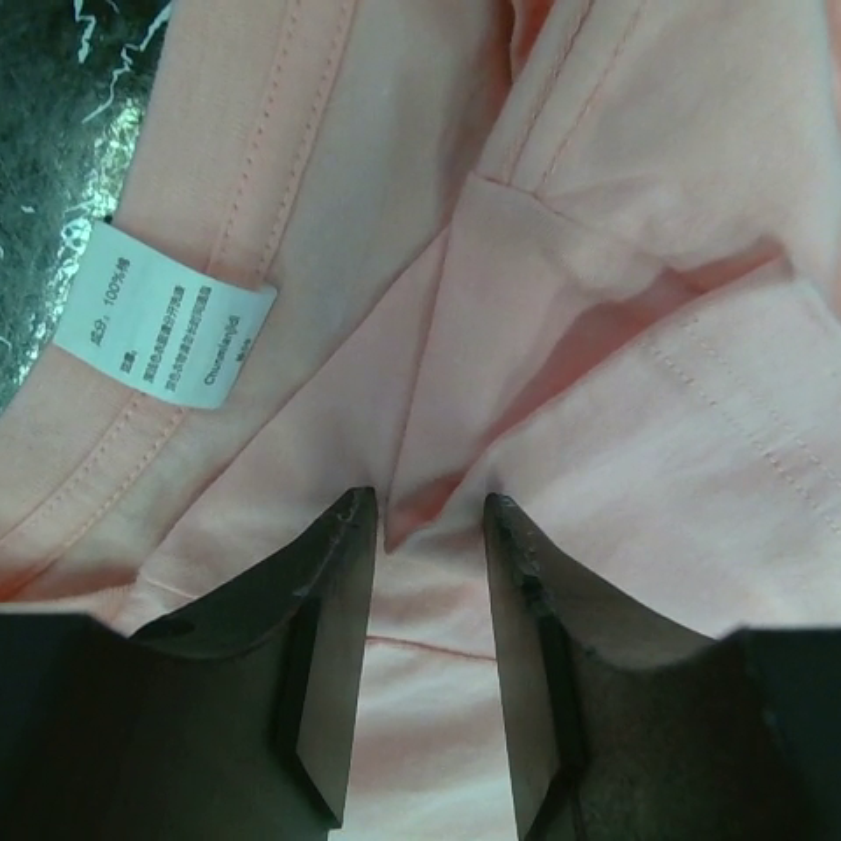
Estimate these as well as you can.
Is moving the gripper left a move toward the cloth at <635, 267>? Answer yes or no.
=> No
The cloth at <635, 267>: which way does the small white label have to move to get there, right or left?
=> Right
